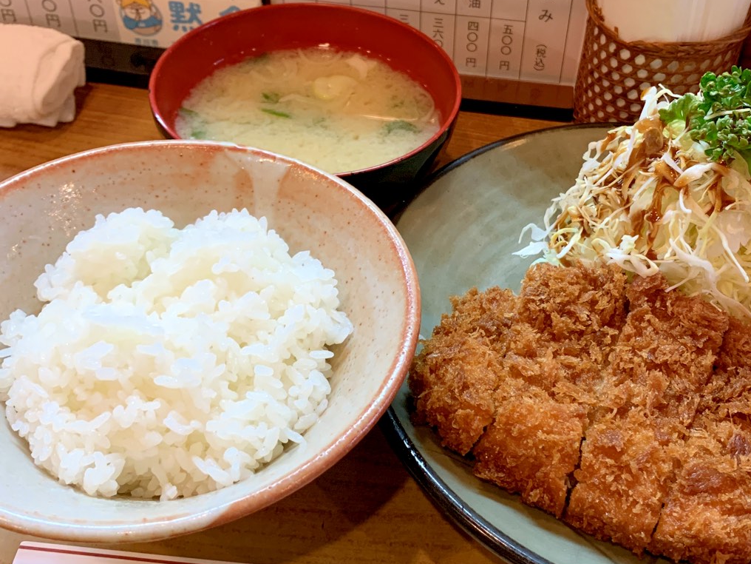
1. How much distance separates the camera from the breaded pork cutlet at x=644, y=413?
Roughly 14.1 in.
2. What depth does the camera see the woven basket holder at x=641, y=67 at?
Roughly 17.3 in.
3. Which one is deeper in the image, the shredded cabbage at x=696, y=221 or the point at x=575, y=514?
The shredded cabbage at x=696, y=221.
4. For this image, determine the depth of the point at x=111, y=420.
Roughly 12.8 in.
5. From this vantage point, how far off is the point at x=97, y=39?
Roughly 19.6 in.
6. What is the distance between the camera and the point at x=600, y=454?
Roughly 13.7 in.
